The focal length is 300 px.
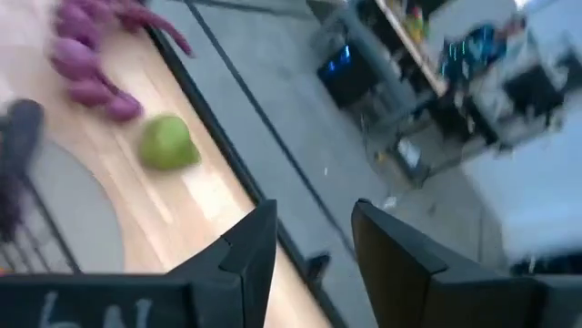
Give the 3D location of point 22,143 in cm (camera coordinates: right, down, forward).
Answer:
(-29.8, -2.2, 31.9)

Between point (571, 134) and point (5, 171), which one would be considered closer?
point (5, 171)

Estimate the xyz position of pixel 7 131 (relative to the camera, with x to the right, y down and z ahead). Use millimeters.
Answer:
(-316, -35, 321)

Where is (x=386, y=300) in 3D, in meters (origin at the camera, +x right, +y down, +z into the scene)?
(0.027, 0.038, 0.080)

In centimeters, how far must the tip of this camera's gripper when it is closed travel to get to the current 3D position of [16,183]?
36.0

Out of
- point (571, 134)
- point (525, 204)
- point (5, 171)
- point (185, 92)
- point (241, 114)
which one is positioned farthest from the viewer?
point (525, 204)

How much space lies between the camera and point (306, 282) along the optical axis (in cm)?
53.6

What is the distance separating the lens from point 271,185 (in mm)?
1861

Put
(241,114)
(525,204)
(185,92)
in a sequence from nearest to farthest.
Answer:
(185,92)
(241,114)
(525,204)

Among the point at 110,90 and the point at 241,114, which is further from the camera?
the point at 241,114

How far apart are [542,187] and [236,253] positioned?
465.8 cm

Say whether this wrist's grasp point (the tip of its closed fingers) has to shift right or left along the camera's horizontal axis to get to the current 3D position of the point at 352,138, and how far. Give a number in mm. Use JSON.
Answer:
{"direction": "right", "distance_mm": 609}

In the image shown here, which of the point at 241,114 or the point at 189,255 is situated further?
the point at 241,114

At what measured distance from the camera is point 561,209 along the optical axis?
11.431 feet

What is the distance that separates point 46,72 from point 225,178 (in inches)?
11.60

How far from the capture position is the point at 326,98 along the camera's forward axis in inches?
113.97

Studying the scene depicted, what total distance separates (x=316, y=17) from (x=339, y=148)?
2009 mm

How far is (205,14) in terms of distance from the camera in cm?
215.5

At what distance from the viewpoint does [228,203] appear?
1.640 ft

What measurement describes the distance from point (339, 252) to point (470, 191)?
3120 millimetres

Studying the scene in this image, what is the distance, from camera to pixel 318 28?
3512mm

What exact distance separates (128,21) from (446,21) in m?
3.793

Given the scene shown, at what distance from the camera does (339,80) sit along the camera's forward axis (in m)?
3.157

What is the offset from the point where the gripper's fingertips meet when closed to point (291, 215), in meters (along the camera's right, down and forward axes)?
(-0.002, 0.316, 1.755)

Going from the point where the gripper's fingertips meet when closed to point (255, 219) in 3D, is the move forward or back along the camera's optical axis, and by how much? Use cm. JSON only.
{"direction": "back", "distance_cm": 2.6}

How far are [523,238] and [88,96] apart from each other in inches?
187.49

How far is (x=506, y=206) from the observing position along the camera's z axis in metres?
3.819
